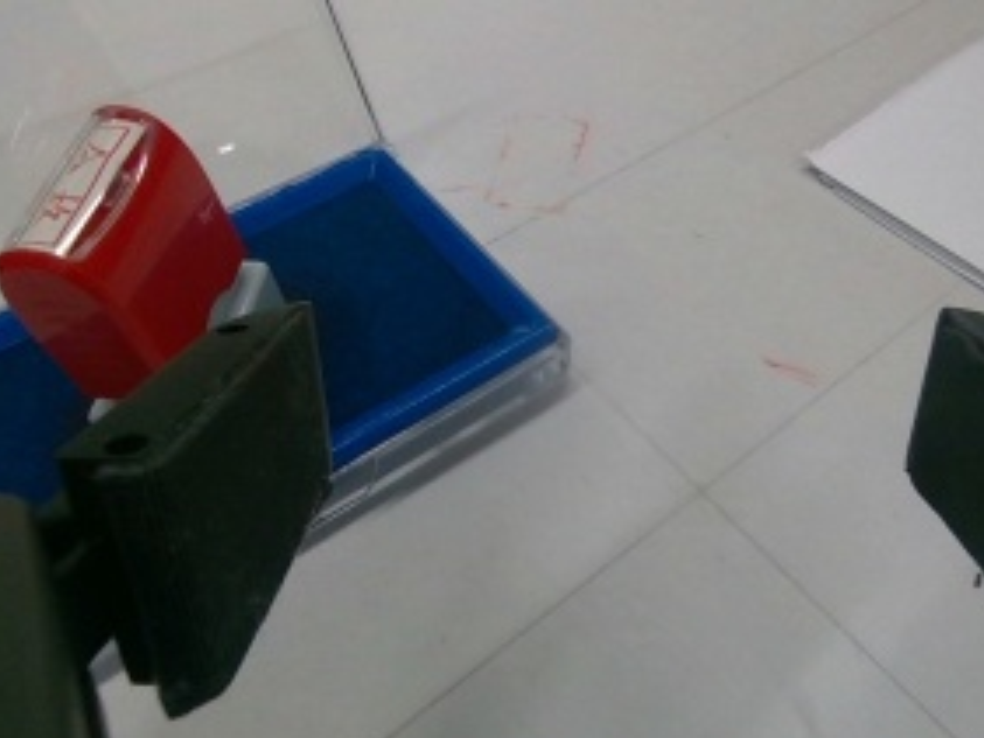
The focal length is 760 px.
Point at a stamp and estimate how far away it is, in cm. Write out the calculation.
Pixel: (117, 246)
Edge pixels: (36, 334), (202, 168)
Apparent span = √((202 − 36)² + (334 − 168)²) = 235 px
Actual span ≈ 4.1 cm
Distance = focal length × actual span / apparent span = 760 × 4.1 / 235 = 13.3 cm
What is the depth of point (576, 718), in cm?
14.1
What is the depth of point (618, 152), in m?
0.231
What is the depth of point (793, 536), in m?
0.162
